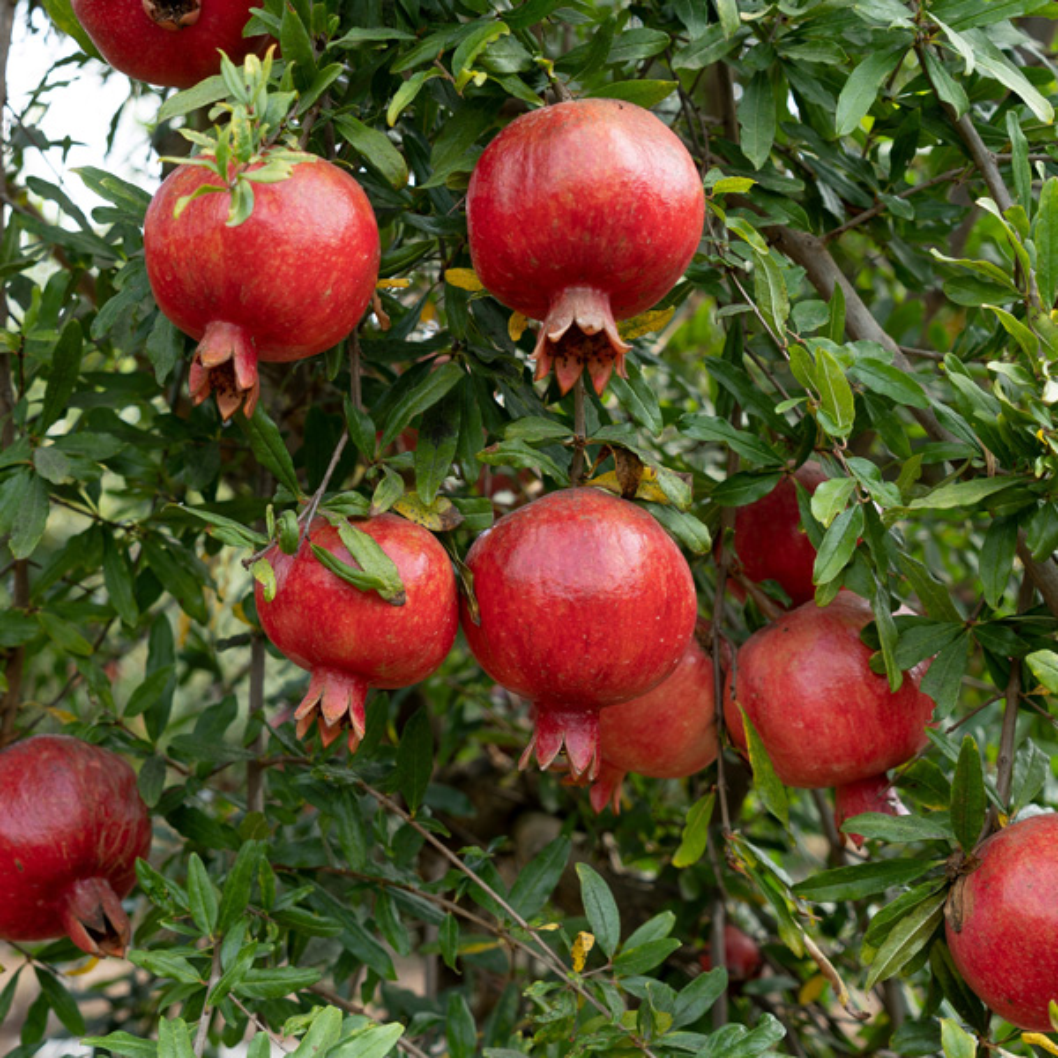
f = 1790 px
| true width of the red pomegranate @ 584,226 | 8.0 cm |
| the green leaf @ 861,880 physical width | 1.3 cm |
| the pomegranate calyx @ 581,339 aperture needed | 3.3 cm |
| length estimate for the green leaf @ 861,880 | 5.8 cm |
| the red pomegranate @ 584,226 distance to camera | 60.8 cm |
